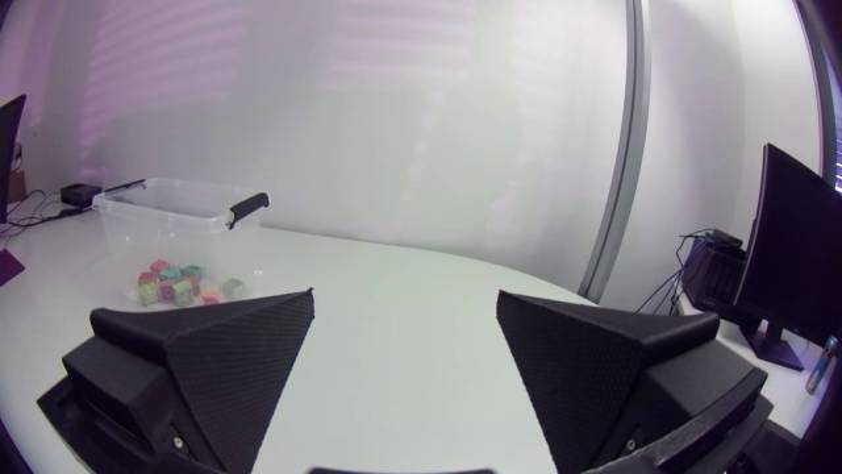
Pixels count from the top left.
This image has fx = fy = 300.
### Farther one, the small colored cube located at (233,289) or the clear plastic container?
small colored cube

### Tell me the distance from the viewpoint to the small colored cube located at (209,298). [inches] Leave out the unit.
12.8

